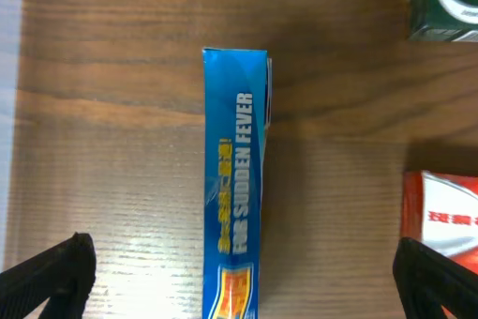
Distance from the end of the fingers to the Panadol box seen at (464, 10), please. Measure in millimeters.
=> 206 millimeters
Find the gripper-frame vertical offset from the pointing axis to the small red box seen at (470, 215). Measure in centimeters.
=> 3.9 centimeters down
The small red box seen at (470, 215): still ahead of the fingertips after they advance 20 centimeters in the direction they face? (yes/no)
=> no
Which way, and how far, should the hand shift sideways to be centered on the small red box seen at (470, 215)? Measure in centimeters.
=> 13.4 centimeters right
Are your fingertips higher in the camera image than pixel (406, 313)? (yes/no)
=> yes
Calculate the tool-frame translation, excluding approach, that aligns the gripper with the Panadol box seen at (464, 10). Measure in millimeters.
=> 137 millimeters right and 71 millimeters up
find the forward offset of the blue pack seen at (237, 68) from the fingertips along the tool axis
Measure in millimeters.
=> 44 millimeters
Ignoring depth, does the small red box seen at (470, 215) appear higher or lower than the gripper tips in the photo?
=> higher
